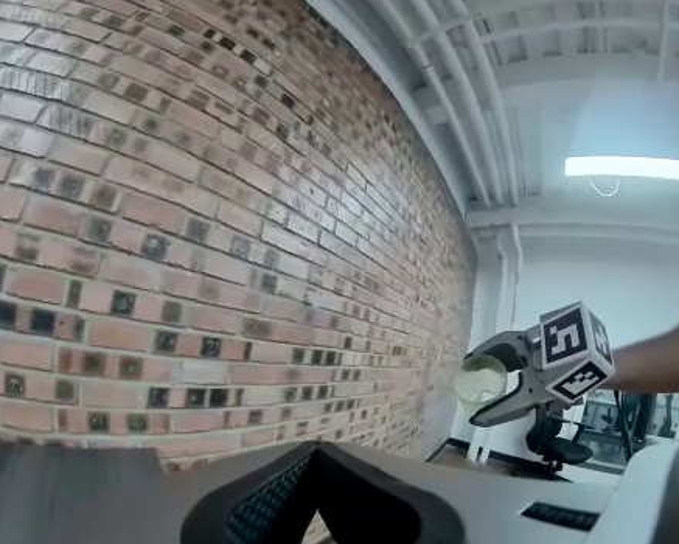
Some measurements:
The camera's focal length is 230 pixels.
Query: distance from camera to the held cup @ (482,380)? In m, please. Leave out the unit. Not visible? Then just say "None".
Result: 0.285
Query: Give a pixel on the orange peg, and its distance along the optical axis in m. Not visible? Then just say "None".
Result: None
